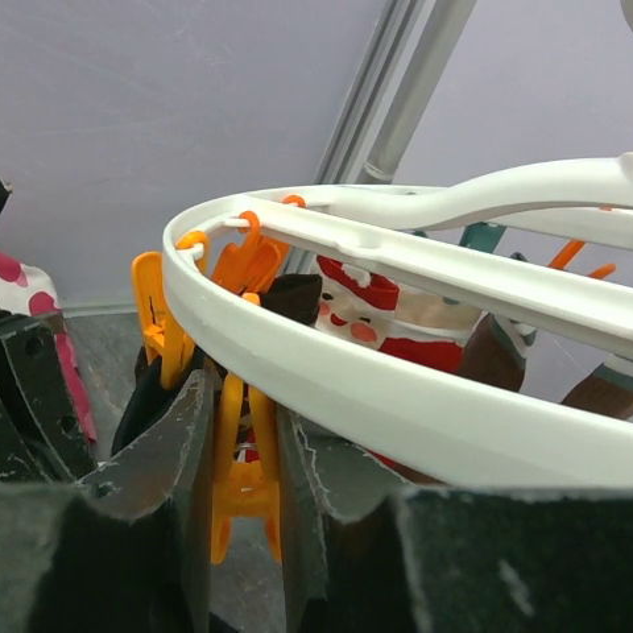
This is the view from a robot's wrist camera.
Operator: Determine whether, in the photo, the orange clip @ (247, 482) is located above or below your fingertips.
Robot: below
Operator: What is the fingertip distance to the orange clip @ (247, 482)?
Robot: ~1.0 inches
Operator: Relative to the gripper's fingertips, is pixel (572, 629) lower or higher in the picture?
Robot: lower
